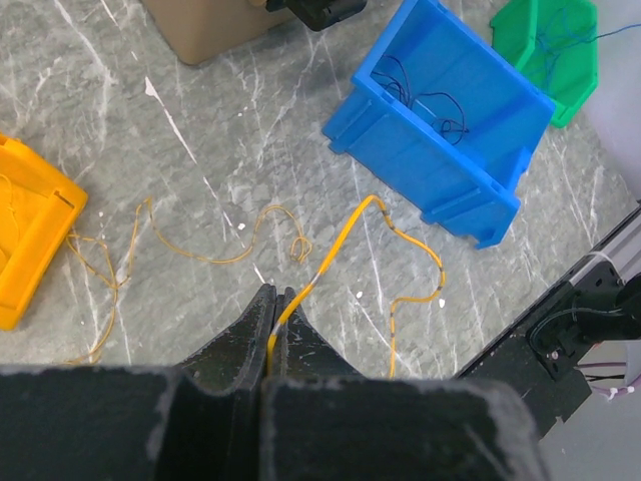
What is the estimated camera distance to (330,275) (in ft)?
1.48

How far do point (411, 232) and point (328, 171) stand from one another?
0.12 metres

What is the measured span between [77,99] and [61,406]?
0.43m

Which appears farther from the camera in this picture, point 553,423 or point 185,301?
point 553,423

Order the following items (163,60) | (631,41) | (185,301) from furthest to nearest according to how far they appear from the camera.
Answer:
1. (631,41)
2. (163,60)
3. (185,301)

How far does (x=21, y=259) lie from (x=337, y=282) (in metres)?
0.28

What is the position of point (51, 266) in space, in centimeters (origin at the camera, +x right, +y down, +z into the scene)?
(-22.6, 2.1, 34.9)

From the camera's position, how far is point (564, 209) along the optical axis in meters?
0.63

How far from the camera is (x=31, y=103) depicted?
370mm

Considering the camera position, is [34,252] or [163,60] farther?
[163,60]

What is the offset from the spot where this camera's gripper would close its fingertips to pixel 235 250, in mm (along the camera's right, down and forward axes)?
(-68, -9, 268)

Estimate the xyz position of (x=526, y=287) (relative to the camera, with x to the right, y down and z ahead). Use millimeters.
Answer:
(261, 59, 561)

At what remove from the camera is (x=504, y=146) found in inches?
21.48

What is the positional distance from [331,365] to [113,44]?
447 mm

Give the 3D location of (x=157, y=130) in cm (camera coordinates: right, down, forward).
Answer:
(-15.8, -10.7, 41.2)

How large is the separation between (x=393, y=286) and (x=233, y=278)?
0.583ft

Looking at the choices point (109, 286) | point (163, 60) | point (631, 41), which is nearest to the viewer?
point (109, 286)

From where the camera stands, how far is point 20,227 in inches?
13.47

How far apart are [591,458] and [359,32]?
59.6 centimetres

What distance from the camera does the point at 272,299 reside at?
0.13 m

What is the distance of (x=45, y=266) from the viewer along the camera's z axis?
0.32 meters

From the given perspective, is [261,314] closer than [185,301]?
Yes

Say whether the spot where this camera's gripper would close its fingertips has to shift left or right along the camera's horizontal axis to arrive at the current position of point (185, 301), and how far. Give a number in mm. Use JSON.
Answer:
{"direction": "left", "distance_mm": 108}

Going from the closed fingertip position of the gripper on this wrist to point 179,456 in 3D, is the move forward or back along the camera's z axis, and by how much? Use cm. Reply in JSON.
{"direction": "back", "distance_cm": 11.0}

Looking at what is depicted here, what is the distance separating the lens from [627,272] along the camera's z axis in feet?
2.13

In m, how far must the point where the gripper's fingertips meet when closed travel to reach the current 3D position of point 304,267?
0.29

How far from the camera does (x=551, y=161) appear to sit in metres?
0.64
